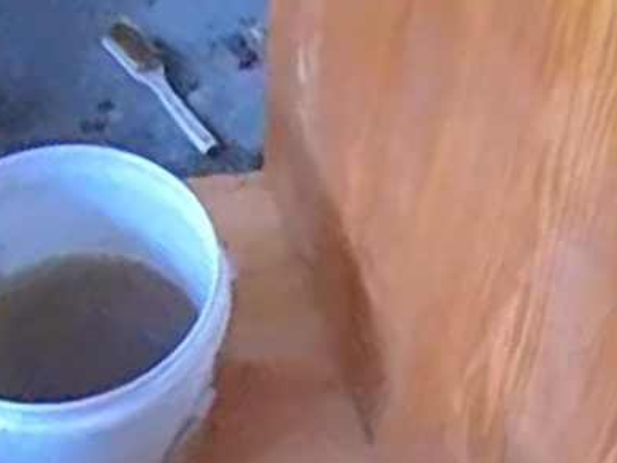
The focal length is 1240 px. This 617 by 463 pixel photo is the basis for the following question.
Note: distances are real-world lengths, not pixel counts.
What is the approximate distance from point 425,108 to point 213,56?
0.63m

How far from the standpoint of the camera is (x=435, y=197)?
80.7cm

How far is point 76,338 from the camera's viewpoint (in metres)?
1.05

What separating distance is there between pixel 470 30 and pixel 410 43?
3.86 inches

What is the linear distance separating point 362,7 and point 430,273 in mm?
193

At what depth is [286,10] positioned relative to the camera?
3.489ft

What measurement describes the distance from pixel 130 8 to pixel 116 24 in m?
0.04

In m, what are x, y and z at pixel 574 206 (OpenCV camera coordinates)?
(0.127, -0.012, 0.605)

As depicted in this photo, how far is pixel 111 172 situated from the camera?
3.340 feet

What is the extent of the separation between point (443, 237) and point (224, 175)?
0.51 metres

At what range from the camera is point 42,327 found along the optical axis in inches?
41.05

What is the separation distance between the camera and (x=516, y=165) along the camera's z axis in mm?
664

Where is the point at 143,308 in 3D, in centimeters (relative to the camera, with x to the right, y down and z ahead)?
(-14.2, 6.6, 106.0)

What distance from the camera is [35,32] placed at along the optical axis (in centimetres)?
141.9

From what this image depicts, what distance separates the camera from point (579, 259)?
24.26 inches

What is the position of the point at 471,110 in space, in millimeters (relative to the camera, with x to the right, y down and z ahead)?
(94, -70, 719)

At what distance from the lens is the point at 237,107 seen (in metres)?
1.37

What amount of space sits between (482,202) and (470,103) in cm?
5.7
